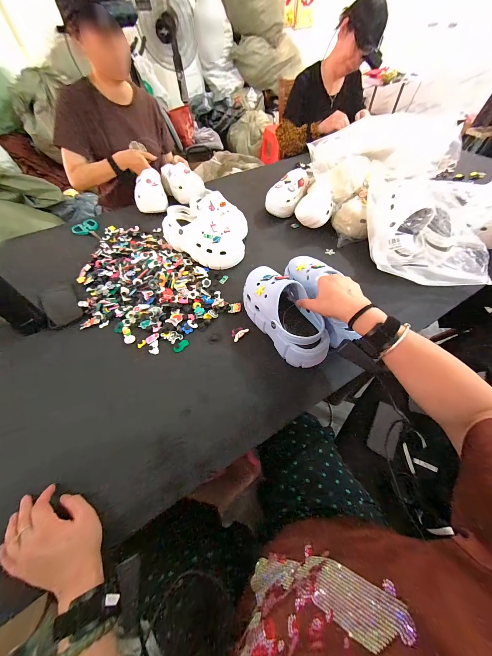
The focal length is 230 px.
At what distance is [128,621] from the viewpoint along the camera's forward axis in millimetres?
292

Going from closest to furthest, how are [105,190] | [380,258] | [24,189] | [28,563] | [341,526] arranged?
1. [28,563]
2. [341,526]
3. [380,258]
4. [105,190]
5. [24,189]

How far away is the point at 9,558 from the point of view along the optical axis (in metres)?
0.298

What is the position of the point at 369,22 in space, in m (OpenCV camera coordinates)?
(0.479, -1.187, 0.888)

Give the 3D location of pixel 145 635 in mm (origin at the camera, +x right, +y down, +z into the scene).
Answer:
(-130, 399, 297)

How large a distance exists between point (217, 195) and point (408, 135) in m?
0.727

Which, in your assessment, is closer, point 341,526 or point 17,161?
point 341,526

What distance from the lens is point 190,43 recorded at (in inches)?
71.81

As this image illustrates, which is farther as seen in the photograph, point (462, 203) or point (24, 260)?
point (24, 260)

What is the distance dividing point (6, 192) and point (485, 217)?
2677 millimetres

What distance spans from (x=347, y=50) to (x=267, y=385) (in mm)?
1440

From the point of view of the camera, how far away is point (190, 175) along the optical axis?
84.4 centimetres

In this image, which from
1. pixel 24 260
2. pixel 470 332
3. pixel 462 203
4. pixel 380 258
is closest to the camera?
pixel 380 258

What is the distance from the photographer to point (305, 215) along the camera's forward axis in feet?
2.428

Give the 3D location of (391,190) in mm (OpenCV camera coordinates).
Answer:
(395, -373, 618)

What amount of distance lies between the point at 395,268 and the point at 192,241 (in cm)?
54.2

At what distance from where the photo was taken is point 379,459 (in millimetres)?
625

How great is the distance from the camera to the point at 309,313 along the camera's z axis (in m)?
0.483

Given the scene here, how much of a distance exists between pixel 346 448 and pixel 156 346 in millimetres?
621

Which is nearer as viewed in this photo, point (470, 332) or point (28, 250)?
point (28, 250)

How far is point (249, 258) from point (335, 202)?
321mm

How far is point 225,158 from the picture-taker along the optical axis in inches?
52.03

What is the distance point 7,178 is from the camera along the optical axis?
1641 mm
